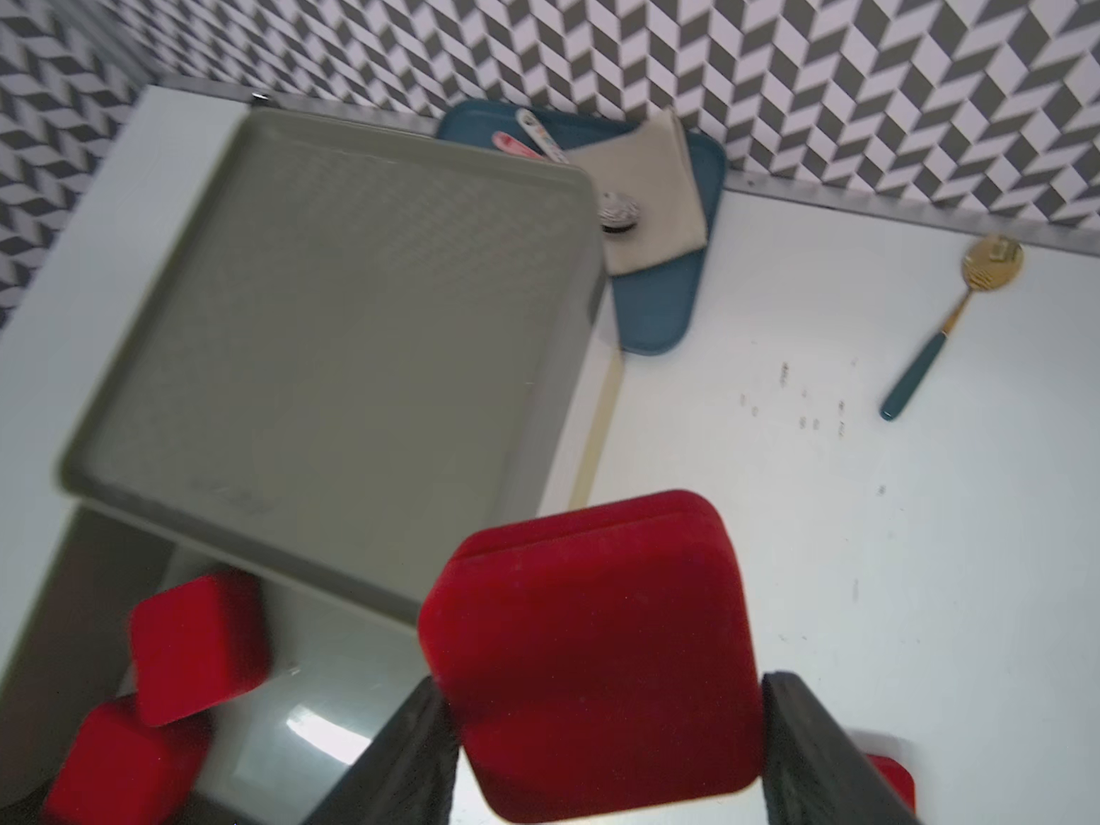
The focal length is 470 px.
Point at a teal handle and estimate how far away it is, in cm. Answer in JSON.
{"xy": [911, 378], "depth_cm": 39.2}
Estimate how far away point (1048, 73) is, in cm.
32.1
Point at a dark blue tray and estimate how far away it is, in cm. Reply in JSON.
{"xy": [656, 292], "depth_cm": 44.0}
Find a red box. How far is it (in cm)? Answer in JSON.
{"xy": [199, 635], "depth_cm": 23.5}
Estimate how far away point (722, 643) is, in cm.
7.9
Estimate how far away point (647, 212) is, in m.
0.444
